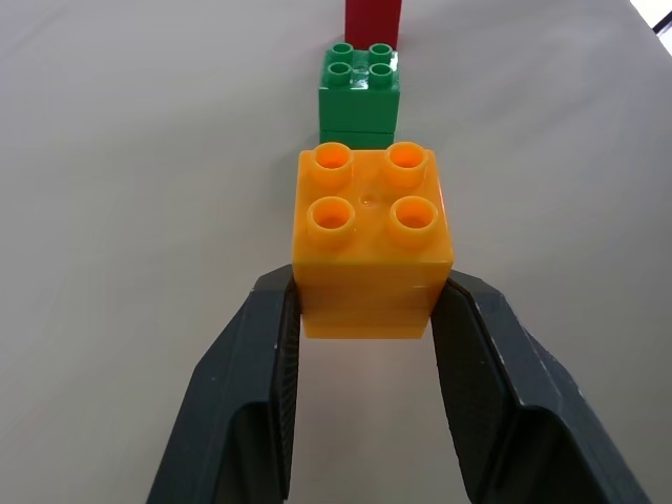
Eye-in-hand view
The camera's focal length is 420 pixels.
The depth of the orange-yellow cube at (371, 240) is 0.085 meters.
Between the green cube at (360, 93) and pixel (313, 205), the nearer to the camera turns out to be pixel (313, 205).
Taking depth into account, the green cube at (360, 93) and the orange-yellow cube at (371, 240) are 0.107 meters apart.
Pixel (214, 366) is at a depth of 0.065 meters.
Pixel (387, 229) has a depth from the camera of 0.086 meters.
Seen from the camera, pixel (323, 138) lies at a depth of 0.189 meters.
